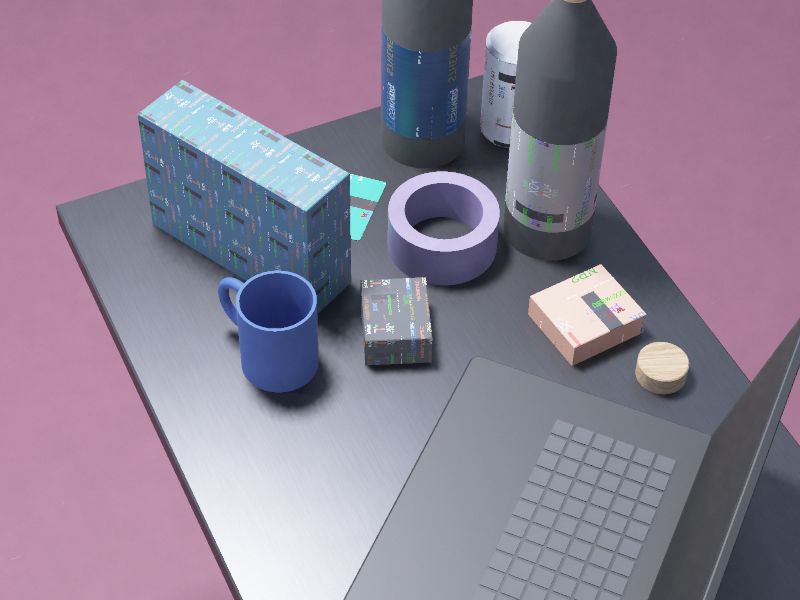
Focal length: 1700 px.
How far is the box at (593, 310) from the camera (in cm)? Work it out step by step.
Actual span ≈ 8.8 cm
Endpoints: (545, 333), (628, 294)
Apparent span = √((628 - 545)² + (333 - 294)²) = 92 px
Depth = focal length · actual span / apparent span = 1700 · 8.8 / 92 = 162.6 cm
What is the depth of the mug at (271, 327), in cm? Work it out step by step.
Actual span ≈ 11.0 cm
Endpoints: (263, 272), (281, 391)
Apparent span = √((281 - 263)² + (391 - 272)²) = 120 px
Depth = focal length · actual span / apparent span = 1700 · 11.0 / 120 = 155.8 cm
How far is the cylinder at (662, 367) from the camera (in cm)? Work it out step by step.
Actual span ≈ 4.9 cm
Endpoints: (657, 393), (667, 343)
Apparent span = √((667 - 657)² + (393 - 343)²) = 51 px
Depth = focal length · actual span / apparent span = 1700 · 4.9 / 51 = 163.3 cm
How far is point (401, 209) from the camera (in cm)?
163.8
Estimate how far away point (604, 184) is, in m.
2.822
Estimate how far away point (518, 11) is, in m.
3.116
